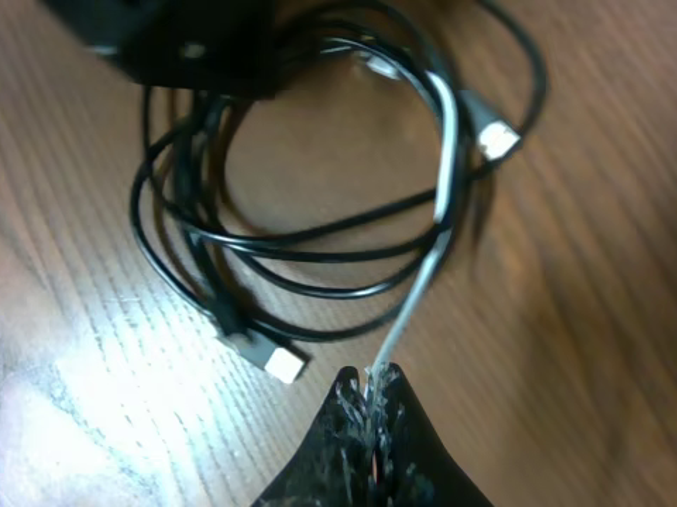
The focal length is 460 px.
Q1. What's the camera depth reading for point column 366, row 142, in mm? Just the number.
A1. 211

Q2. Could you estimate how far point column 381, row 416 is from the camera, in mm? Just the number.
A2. 74

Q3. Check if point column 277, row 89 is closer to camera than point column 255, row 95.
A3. No.

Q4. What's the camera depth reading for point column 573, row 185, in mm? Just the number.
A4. 196

